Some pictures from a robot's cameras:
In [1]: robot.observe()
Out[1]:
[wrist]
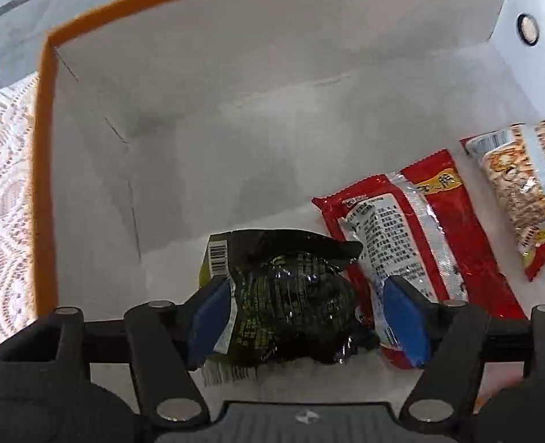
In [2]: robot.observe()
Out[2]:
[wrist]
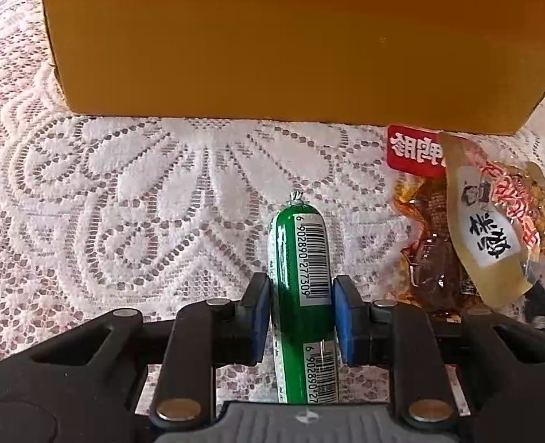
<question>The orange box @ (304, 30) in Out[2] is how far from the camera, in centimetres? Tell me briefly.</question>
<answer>Close to 18.1 centimeters.</answer>
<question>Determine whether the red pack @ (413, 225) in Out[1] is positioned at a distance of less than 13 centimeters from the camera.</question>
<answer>no</answer>
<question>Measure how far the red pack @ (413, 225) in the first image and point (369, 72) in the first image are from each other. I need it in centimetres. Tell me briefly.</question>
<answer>Just about 11.9 centimeters.</answer>
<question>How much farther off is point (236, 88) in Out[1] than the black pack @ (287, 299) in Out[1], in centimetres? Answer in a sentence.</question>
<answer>Point (236, 88) in Out[1] sits 7.1 centimeters further back.</answer>
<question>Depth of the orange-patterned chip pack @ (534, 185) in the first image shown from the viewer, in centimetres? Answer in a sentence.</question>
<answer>It's about 19.3 centimeters away.</answer>
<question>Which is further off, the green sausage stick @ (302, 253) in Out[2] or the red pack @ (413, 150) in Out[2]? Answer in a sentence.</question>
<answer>The red pack is farther.</answer>
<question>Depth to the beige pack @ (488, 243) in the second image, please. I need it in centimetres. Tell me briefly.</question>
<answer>Roughly 18.6 centimeters from the viewpoint.</answer>
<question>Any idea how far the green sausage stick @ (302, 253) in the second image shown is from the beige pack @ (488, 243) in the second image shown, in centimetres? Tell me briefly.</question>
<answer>Approximately 10.5 centimeters.</answer>
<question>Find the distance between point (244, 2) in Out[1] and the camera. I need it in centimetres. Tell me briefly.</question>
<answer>Depth: 19.8 centimeters.</answer>
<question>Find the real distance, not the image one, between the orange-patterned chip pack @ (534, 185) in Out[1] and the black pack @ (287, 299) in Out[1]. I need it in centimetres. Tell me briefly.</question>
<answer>roughly 14.0 centimeters</answer>
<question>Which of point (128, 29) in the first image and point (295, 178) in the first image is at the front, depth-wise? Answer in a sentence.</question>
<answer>It looks like point (128, 29) in the first image is nearer.</answer>
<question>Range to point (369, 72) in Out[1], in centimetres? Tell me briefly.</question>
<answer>27.2 centimeters, roughly.</answer>
